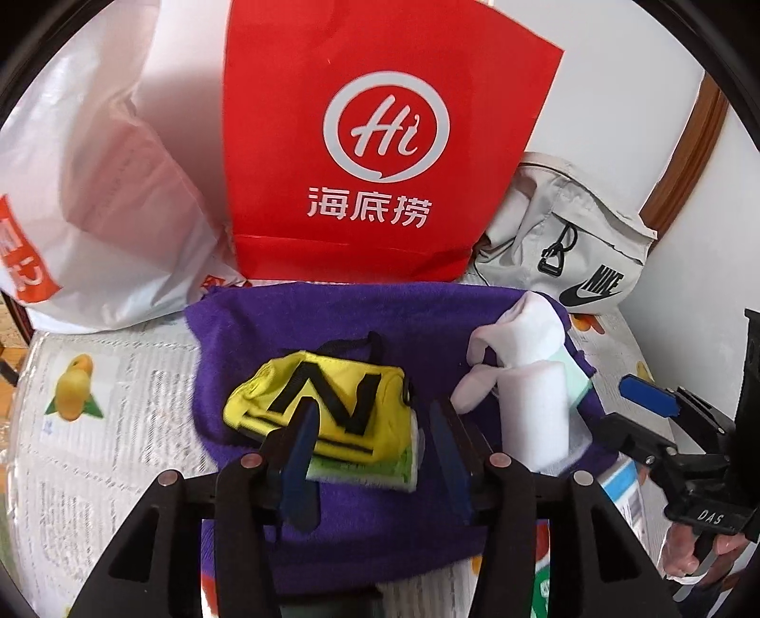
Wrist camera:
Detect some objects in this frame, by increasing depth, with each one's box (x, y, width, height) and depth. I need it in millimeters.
- purple cloth: [186, 283, 338, 311]; 154 mm
- yellow pouch: [223, 351, 189, 113]; 156 mm
- white cloth: [451, 292, 139, 181]; 198 mm
- white Nike bag: [462, 153, 194, 161]; 261 mm

